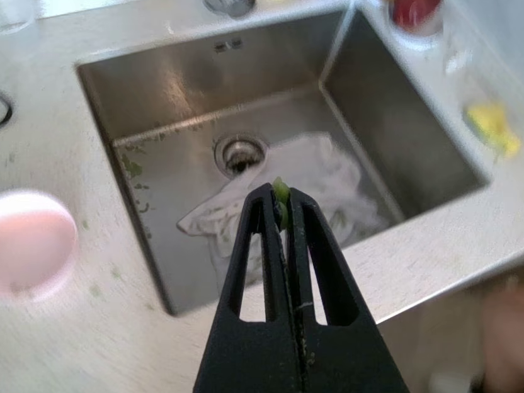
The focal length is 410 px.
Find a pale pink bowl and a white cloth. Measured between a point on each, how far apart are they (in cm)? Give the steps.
Pale pink bowl: at (18, 237), depth: about 48.9 cm
White cloth: at (318, 170), depth: about 83.8 cm
Difference across the image: about 44.3 cm
Depth difference = 83.8 - 48.9 = 34.9 cm
Straight-line distance = sqrt(difference across the image^2 + depth difference^2) = sqrt(44.3^2 + 34.9^2) = 56.4 cm
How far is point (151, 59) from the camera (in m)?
0.675
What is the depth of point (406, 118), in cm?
73.3
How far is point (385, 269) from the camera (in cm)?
51.9
